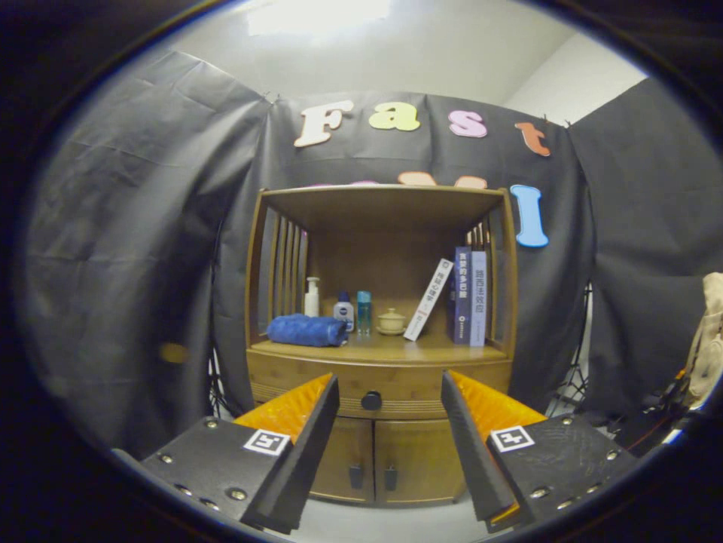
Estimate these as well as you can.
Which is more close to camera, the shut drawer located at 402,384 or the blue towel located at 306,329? shut drawer
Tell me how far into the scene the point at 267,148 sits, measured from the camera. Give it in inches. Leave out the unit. 35.1
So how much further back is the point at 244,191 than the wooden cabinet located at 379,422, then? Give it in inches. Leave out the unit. 18.2
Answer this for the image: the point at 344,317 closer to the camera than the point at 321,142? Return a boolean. true
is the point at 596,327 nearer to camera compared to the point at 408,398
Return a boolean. false
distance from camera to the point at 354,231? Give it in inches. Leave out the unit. 32.2
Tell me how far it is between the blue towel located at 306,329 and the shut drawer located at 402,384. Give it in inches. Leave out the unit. 9.4
